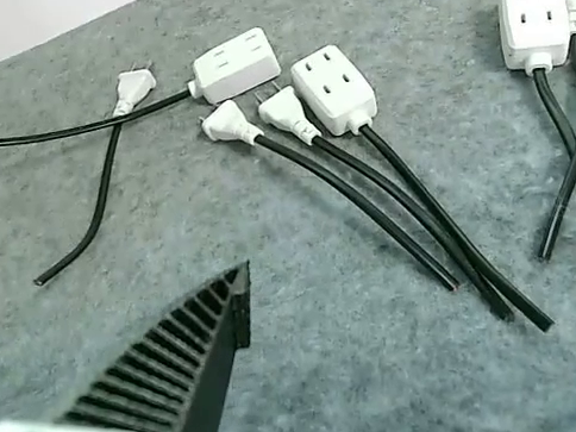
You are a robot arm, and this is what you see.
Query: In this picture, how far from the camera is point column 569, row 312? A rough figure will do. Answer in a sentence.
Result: In this image, the depth of point column 569, row 312 is roughly 203 millimetres.
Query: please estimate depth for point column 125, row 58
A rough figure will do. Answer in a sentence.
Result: Point column 125, row 58 appears at a camera distance of 331 millimetres.
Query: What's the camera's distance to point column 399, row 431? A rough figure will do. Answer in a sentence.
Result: Relative to the camera, point column 399, row 431 sits at a depth of 195 millimetres.
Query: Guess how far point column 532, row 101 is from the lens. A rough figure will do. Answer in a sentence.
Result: Looking through the camera, point column 532, row 101 is about 252 millimetres away.
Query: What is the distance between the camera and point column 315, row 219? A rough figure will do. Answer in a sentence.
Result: Seen from the camera, point column 315, row 219 lies at a depth of 245 millimetres.
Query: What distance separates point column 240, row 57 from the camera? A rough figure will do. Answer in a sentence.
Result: Along the camera's viewing axis, point column 240, row 57 is 288 millimetres out.
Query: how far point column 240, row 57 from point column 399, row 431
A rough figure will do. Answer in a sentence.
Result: Point column 399, row 431 lies at a distance from point column 240, row 57 of about 198 millimetres.
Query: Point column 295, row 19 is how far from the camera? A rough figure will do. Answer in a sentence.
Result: The camera's distance to point column 295, row 19 comes out to 316 millimetres.
